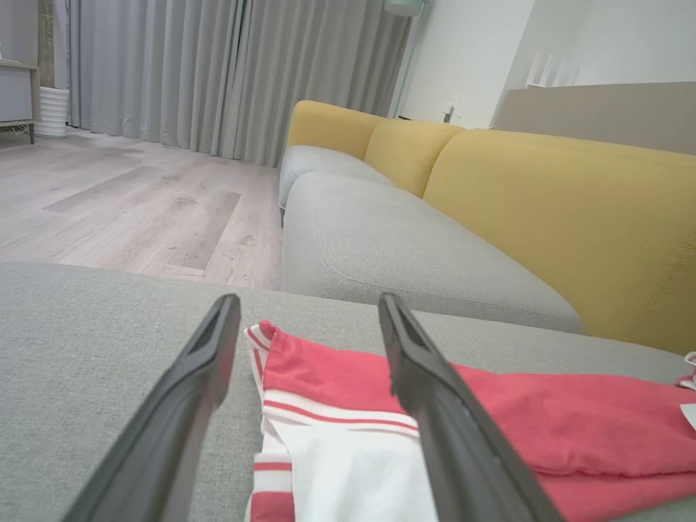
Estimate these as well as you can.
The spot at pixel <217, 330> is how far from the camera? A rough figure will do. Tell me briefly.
The range from the camera to the spot at pixel <217, 330> is 8 cm.
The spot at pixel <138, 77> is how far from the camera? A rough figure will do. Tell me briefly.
The range from the camera to the spot at pixel <138, 77> is 307 cm.
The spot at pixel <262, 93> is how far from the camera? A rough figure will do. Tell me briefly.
The range from the camera to the spot at pixel <262, 93> is 333 cm.
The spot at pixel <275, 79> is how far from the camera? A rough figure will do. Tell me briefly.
The range from the camera to the spot at pixel <275, 79> is 331 cm.
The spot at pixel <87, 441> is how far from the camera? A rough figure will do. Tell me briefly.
The range from the camera to the spot at pixel <87, 441> is 18 cm.
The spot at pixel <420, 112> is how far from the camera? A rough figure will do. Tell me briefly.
The range from the camera to the spot at pixel <420, 112> is 279 cm.
